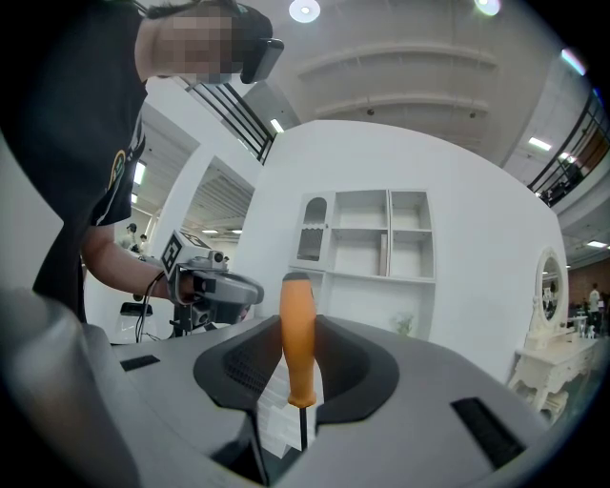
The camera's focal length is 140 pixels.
Input: ok so the screwdriver near column 295, row 334 and point column 315, row 236, which one is further away from the camera in this shot
Output: point column 315, row 236
Input: How far is point column 376, row 193 from me, looking through this camera in m?
Output: 1.039 meters
Input: Point column 394, row 212 further away than point column 249, row 251?
Output: no
Input: Point column 281, row 212 and point column 385, row 327: which one is nearer to the camera?
Output: point column 385, row 327
